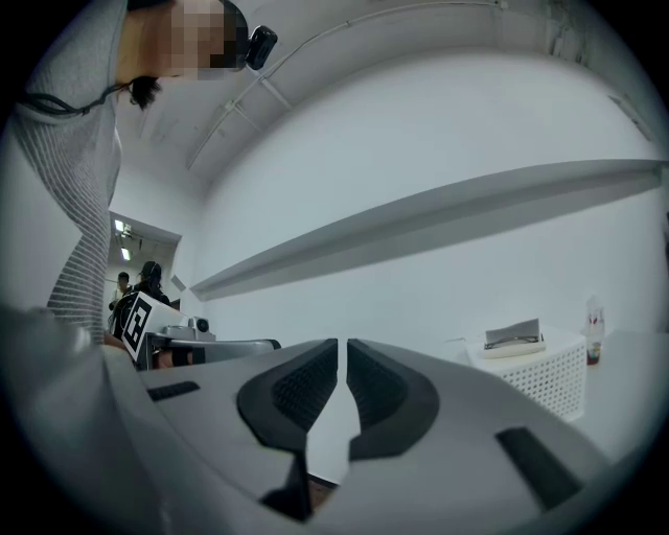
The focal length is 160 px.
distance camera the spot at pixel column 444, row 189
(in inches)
17.2 inches.
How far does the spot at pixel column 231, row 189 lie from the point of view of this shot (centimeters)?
131.2 centimeters.
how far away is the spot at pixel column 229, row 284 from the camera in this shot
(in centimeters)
123.5 centimeters.
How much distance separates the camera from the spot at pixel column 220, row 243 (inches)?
45.1 inches.
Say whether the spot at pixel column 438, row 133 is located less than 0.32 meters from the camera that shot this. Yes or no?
No.
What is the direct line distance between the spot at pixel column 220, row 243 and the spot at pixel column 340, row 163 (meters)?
1.156 meters.
